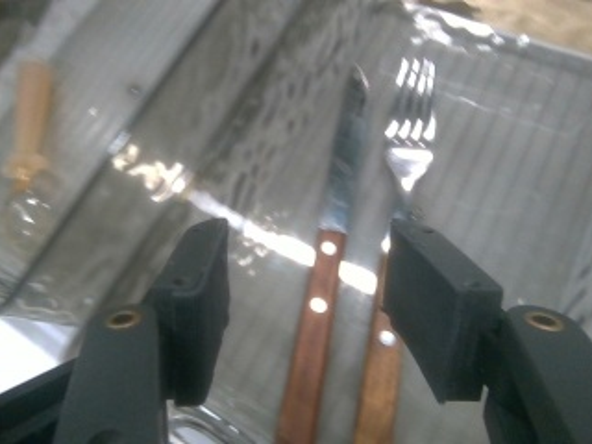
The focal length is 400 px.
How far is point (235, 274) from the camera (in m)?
0.203
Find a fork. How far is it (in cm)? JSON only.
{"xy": [409, 134], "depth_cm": 21.5}
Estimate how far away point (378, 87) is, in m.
0.228
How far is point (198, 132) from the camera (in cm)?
19.4
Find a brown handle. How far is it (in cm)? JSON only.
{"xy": [296, 420], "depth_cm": 17.4}
